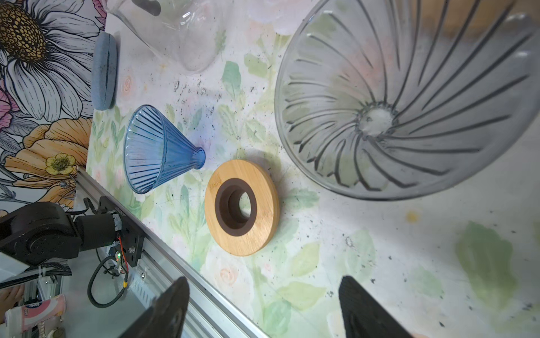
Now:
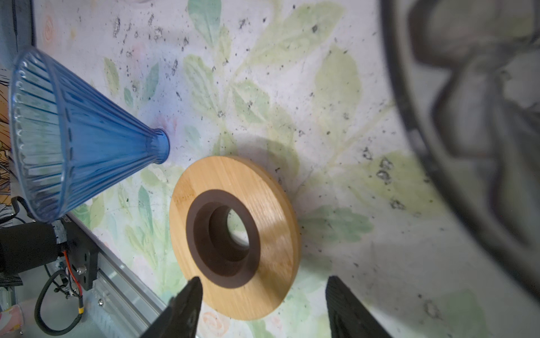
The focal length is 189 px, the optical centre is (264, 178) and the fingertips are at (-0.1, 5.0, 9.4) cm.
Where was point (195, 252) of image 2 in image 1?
[219, 217]
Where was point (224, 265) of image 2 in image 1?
[236, 225]
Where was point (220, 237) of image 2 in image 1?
[235, 211]
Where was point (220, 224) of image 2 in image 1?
[234, 203]
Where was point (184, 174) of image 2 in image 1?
[215, 172]
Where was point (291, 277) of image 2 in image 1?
[273, 224]
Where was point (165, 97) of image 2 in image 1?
[205, 127]
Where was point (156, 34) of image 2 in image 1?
[202, 91]
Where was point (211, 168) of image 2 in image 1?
[232, 166]
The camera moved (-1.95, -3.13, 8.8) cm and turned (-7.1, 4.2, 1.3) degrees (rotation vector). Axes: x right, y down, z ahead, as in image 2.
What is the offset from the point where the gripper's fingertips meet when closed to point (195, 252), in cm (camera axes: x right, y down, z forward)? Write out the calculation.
Same point in image 1: (219, 217)
Lens distortion: small
Corrected for the turn = (219, 217) rotated by (7.1, -4.2, -1.3) degrees = (206, 195)
Disparity in y = 195 - 252 = -57 px
Pixels from centre = 195 - 178 = 17 px
Depth = (focal length * move down - pixels from centre * move ahead) / disparity = (189 * (-3.13) - 17 * 8.8) / (-57) = (-591.57 - 149.6) / (-57) = -741.17 / (-57) = 13.0 cm
Right of the camera ≈ -4.8 cm
Down from the camera ≈ 4.7 cm
Offset = (right, down, depth) - fingertips = (-4.8, 4.7, 13.0) - (-0.1, 5.0, 9.4) = (-4.7, -0.3, 3.6) cm
Between the fingers? no
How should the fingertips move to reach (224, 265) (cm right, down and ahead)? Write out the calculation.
Same point in image 1: (236, 225)
Lens distortion: small
Corrected for the turn = (236, 225) rotated by (7.1, -4.2, -1.3) degrees = (223, 202)
Disparity in y = 202 - 265 = -63 px
Pixels from centre = 202 - 178 = 24 px
Depth = (focal length * move down - pixels from centre * move ahead) / disparity = (189 * (-3.13) - 24 * 8.8) / (-63) = (-591.57 - 211.2) / (-63) = -802.77 / (-63) = 12.7 cm
Right of the camera ≈ -2.7 cm
Down from the camera ≈ 5.4 cm
Offset = (right, down, depth) - fingertips = (-2.7, 5.4, 12.7) - (-0.1, 5.0, 9.4) = (-2.6, 0.4, 3.3) cm
Between the fingers? no
